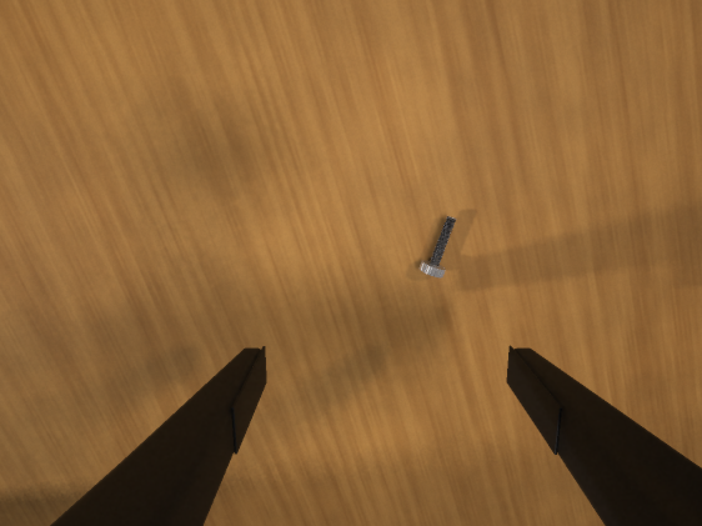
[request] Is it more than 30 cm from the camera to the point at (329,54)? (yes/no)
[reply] No.
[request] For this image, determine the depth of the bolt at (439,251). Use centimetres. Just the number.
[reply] 19.8
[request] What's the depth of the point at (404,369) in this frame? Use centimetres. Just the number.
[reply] 22.4
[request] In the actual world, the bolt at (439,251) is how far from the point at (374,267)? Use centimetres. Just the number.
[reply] 3.2
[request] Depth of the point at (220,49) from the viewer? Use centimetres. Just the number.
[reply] 18.1
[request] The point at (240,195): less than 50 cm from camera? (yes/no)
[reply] Yes.
